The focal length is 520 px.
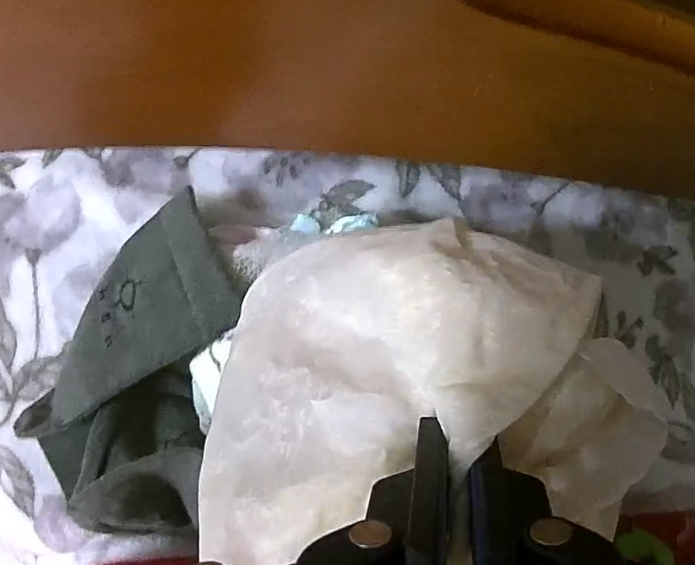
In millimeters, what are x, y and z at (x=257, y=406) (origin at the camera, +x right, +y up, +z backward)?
(-24, -31, -129)

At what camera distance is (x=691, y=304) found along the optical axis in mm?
275

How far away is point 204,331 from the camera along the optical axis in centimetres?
19.6

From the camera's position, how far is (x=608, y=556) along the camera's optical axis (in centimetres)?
6.1

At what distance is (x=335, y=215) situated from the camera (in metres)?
0.261

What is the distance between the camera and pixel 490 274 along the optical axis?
122mm

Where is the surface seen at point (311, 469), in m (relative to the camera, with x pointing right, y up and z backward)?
(-0.009, -0.043, -0.114)

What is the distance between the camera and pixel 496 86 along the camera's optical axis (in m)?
0.112

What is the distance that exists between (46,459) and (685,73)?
0.975ft

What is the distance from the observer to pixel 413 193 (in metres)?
0.273

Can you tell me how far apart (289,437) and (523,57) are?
0.336 feet

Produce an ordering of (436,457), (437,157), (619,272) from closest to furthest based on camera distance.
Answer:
(436,457)
(437,157)
(619,272)

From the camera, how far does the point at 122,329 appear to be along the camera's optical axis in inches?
8.24

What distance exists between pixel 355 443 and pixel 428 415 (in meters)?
0.018

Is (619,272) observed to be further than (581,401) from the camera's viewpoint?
Yes

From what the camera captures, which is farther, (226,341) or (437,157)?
(226,341)

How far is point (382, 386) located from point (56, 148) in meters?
0.123

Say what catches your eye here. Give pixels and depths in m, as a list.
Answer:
- grey-green garment (146, 310): 0.210 m
- white cloth (399, 344): 0.118 m
